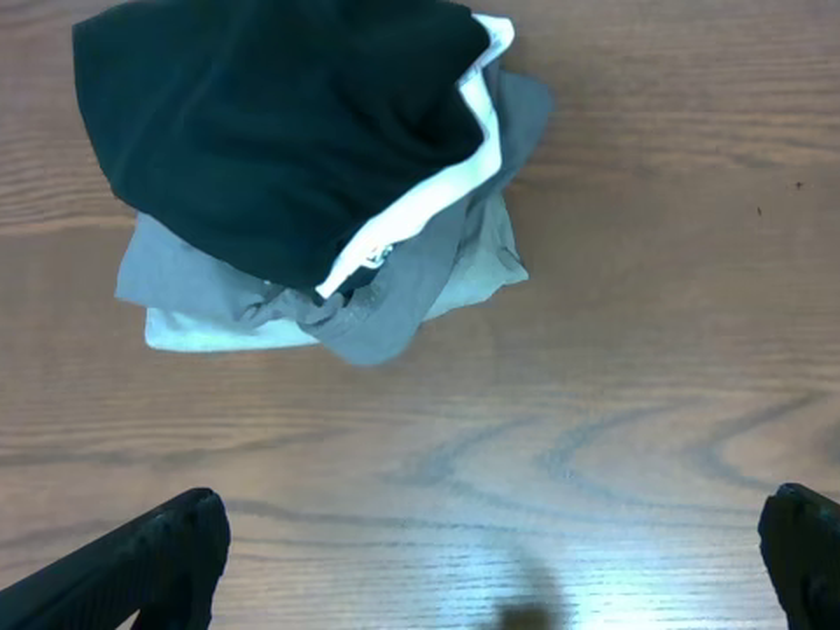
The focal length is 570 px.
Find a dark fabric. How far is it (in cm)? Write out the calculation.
Position in the image: (275, 111)
Edge pixels: (95, 147), (476, 147)
Size in the image = 476 - 95 = 381 px
Real size ≈ 20.9 cm
Depth = focal length × real size / size in the image = 570 × 20.9 / 381 = 31.3 cm
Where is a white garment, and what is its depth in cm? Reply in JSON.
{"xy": [399, 221], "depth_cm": 35.0}
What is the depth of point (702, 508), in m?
0.42
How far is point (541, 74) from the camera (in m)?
0.47
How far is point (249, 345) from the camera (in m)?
0.44
